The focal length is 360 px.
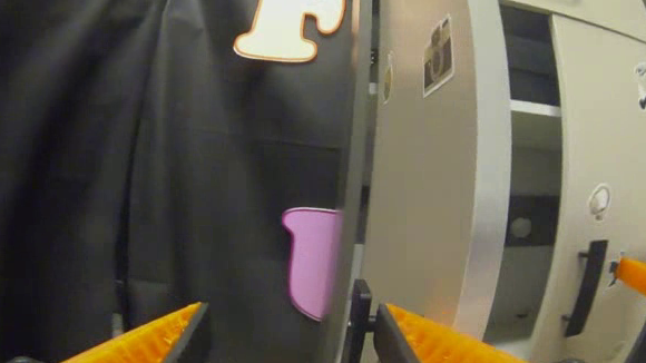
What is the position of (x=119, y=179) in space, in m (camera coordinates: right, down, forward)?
(-0.339, 0.003, 0.527)

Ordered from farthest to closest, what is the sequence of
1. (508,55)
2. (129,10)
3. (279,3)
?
(279,3)
(508,55)
(129,10)

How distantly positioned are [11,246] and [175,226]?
0.329 meters

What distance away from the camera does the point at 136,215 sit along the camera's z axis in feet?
1.906

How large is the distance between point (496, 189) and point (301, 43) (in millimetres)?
615

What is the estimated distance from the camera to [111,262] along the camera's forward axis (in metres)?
0.514

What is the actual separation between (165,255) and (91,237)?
0.163 meters

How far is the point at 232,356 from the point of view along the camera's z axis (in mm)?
667

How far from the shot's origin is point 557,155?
621 millimetres

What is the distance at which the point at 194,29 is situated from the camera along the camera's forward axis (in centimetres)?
64.5

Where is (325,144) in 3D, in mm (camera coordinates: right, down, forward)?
(6, -78, 654)

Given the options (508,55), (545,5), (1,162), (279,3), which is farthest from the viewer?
(279,3)

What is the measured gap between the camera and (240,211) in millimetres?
659

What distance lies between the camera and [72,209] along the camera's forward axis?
1.443 ft

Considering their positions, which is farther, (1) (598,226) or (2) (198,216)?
(2) (198,216)

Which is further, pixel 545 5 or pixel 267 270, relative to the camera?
pixel 267 270

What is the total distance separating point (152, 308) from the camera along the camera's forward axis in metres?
0.600

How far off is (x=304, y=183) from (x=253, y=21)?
1.270ft

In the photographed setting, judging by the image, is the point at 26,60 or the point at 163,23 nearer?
the point at 26,60

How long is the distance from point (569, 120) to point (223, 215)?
60.9 centimetres

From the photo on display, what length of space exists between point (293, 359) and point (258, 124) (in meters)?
0.571

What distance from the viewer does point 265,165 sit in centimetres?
65.7

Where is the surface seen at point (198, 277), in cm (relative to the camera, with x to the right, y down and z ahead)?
(-23.9, 22.0, 64.6)
